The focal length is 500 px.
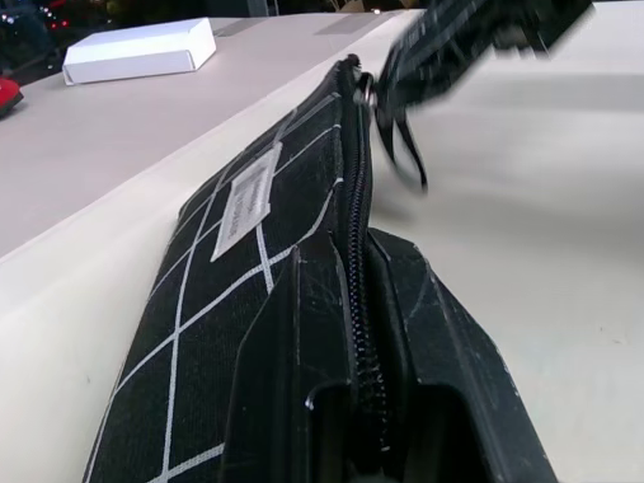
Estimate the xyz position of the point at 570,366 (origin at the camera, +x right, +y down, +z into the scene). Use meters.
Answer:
(0.083, 0.042, 0.168)

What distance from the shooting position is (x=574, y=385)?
16.2 cm

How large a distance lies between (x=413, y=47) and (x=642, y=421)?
0.147 metres

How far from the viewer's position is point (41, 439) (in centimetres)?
17.2

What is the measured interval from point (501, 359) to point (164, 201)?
276mm

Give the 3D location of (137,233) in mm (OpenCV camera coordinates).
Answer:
(-107, -5, 284)

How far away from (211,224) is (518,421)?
0.148 m

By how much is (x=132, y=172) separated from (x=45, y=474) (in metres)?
0.242

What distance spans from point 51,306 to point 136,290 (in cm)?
4.3

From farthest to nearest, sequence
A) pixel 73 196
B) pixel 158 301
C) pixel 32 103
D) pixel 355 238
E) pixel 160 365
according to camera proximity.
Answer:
pixel 32 103 → pixel 73 196 → pixel 158 301 → pixel 160 365 → pixel 355 238

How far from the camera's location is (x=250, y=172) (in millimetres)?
191

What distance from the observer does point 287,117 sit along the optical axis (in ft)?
0.616

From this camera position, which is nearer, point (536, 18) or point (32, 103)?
point (536, 18)

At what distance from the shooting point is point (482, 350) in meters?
0.067

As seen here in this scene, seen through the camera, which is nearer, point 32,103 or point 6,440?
point 6,440

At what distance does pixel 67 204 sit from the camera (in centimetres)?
33.1

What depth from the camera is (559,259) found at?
8.41 inches

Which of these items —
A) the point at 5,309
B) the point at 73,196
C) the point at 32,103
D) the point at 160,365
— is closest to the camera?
the point at 160,365

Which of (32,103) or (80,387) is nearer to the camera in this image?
(80,387)

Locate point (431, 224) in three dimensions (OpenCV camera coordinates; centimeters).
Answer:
(5.3, -0.9, 24.4)

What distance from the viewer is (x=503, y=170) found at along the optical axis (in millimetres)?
278

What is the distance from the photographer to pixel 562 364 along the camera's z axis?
16.9 cm
